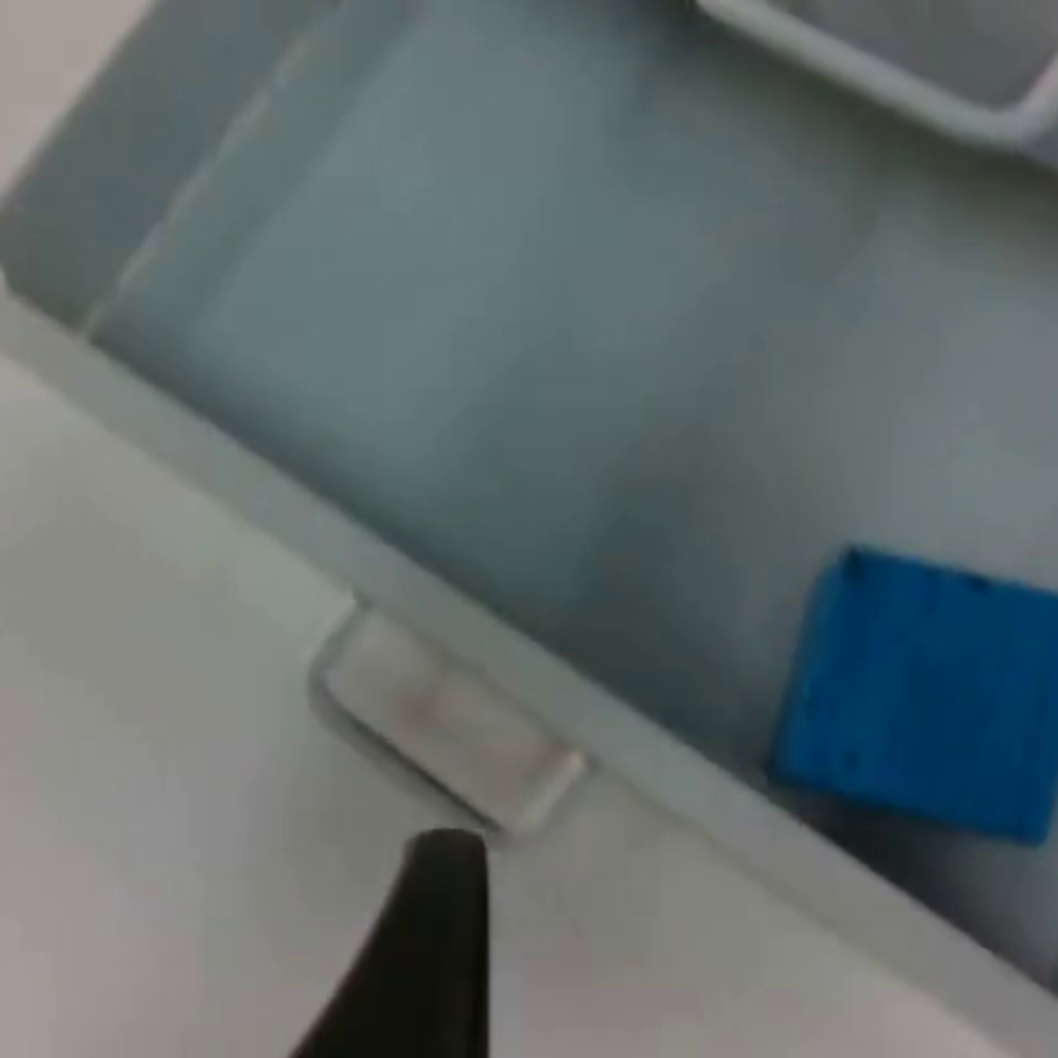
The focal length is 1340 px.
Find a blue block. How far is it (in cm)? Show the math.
Location: (933, 697)
Endpoints: (903, 813), (963, 572)
Size in the image = sqrt((963 - 903)^2 + (813 - 572)^2) = 248 px
Actual size ≈ 5.3 cm
Distance from the camera = focal length * actual size / size in the image = 1340 * 5.3 / 248 = 28.6 cm
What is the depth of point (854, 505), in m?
0.338
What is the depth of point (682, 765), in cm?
24.6
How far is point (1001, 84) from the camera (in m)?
0.243
